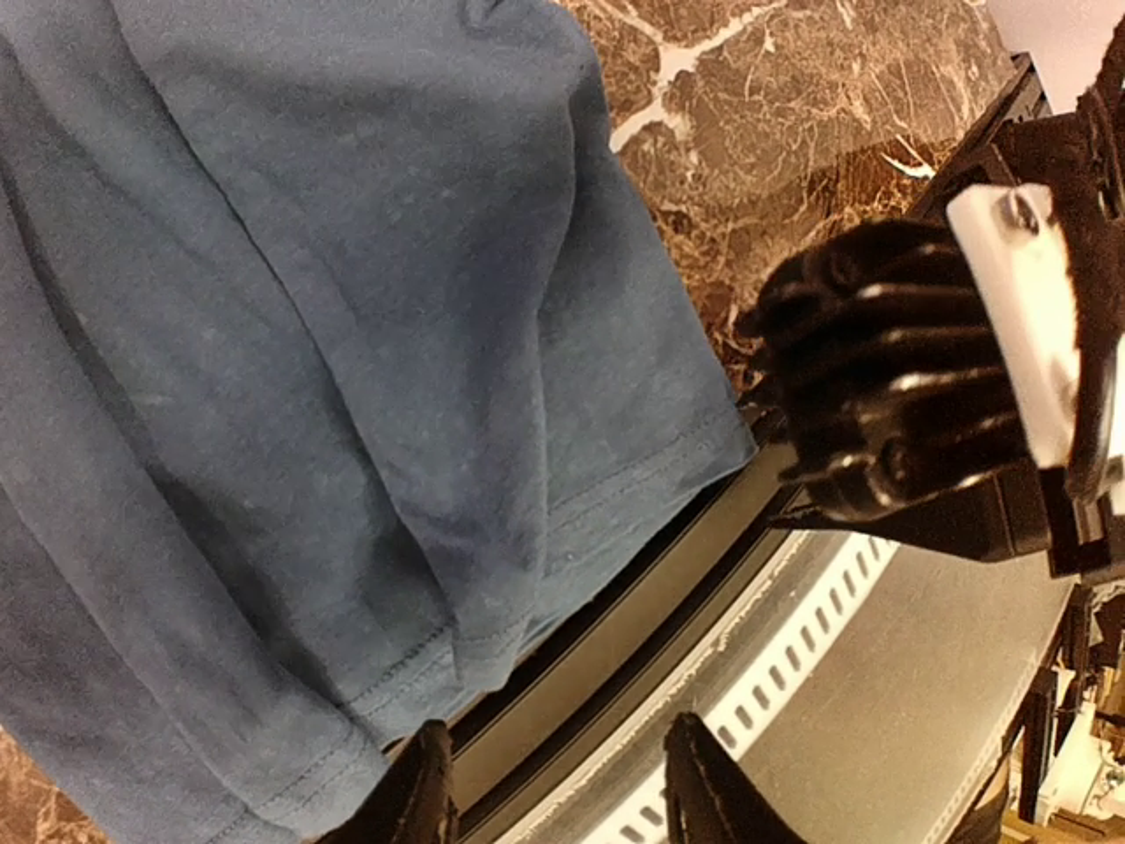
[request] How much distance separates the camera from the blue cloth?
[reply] It's 5.5 inches away.
